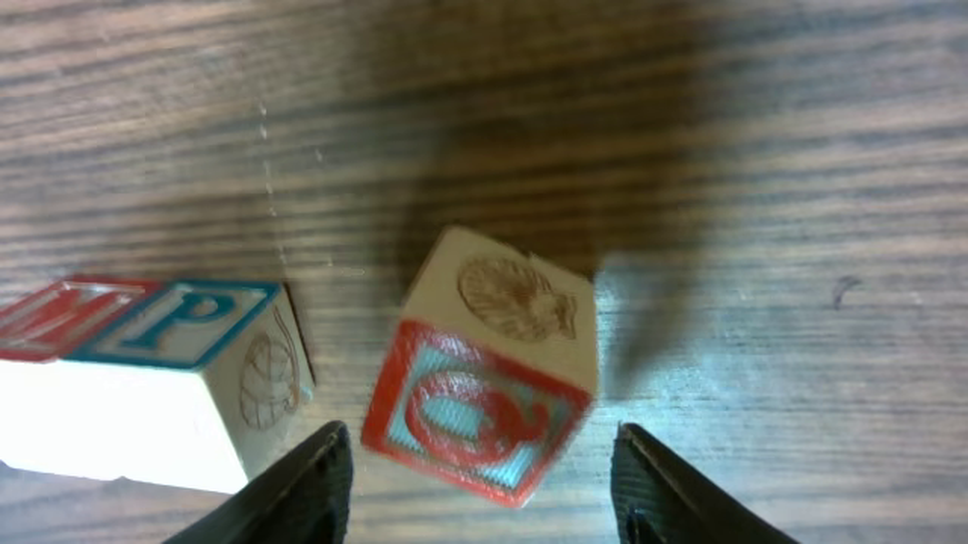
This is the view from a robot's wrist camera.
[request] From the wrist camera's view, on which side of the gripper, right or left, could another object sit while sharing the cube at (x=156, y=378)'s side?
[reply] Left.
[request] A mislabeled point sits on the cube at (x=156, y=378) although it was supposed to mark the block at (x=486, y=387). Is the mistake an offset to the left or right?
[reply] Left.
